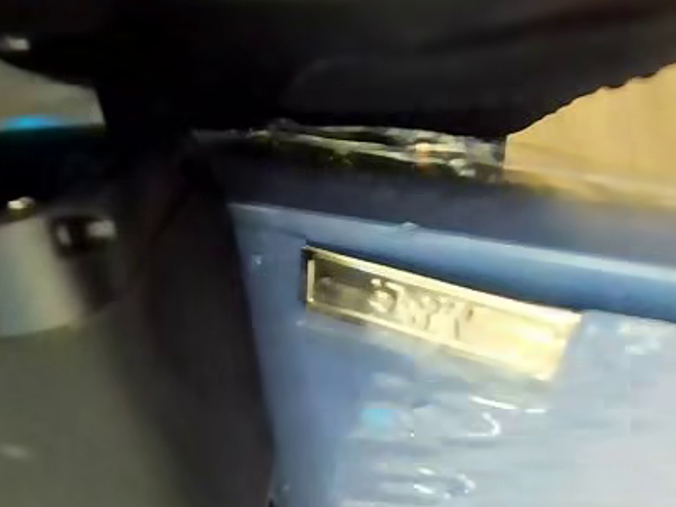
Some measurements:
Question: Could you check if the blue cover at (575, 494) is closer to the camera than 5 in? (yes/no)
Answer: yes

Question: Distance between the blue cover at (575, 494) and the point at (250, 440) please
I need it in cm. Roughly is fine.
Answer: That's roughly 5 cm.

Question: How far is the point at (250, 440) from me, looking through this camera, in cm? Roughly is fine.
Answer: Estimated at 7 cm.

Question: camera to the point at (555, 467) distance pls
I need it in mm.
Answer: It's about 80 mm away.

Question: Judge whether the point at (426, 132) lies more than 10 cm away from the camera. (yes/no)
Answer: no

